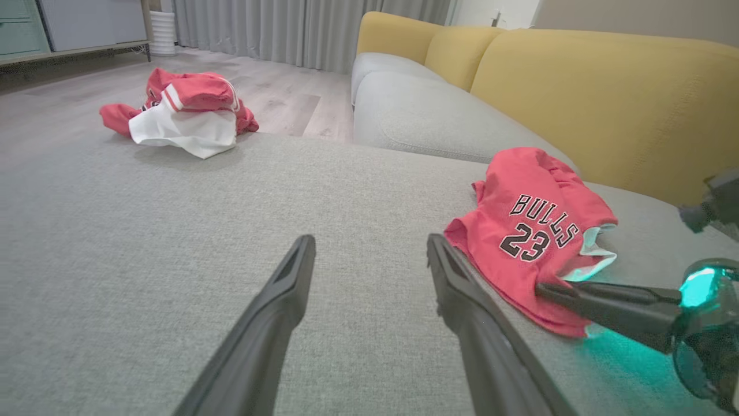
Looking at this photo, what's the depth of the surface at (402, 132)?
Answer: Depth: 66.2 cm.
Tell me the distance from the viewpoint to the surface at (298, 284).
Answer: 8.5 cm or so.
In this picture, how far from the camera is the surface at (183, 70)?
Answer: It's about 224.5 cm away.
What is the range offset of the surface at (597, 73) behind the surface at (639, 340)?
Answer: Depth difference is 59.4 cm.
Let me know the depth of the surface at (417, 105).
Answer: It's about 82.8 cm away.
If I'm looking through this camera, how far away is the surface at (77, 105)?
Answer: The depth is 132.0 cm.
